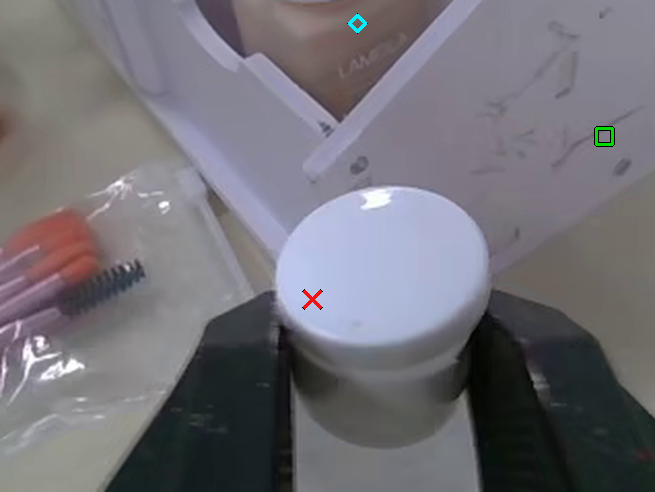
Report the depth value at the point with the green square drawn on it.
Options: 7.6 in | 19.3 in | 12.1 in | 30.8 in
7.6 in

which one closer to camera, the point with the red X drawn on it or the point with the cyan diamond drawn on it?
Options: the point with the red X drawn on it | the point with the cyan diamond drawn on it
the point with the red X drawn on it

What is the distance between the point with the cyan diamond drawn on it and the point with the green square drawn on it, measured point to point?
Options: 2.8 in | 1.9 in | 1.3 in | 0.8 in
2.8 in

